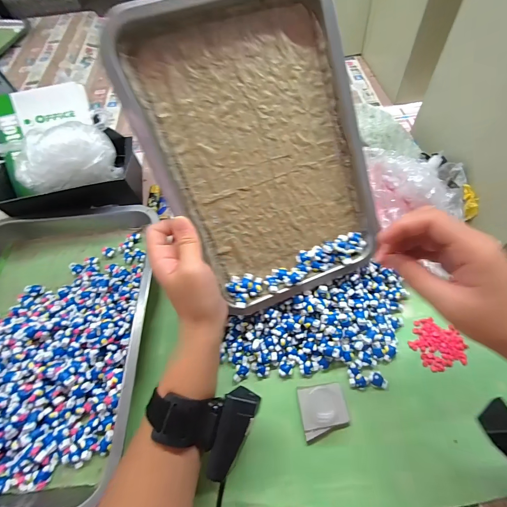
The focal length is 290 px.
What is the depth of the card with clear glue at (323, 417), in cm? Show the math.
Edges: (300, 388), (311, 443)
Physical span: about 6.1 cm
Span in pixels = sqrt((311 - 300)^2 + (443 - 388)^2) = 56 px
Distance from the camera = focal length * physical span / span in pixels = 290 * 6.1 / 56 = 31.6 cm
